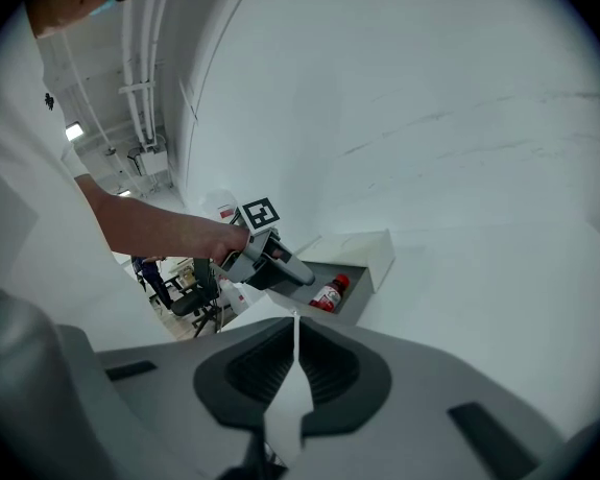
**What's the range from the camera to the box near (369,250) (mm)? Digits only.**
272

**For the spot at (423,330) and the bottle near (328,292), which is farther from the camera?**
bottle near (328,292)

**Which sits closer to the camera, the spot at (373,243) or the spot at (325,241), in this frame?**
spot at (373,243)

**What's the camera depth reading for the spot at (359,270) (mm)? Digits only.**
281

**hey which is further back, the spot at (224,173) or the spot at (421,265)**
spot at (224,173)

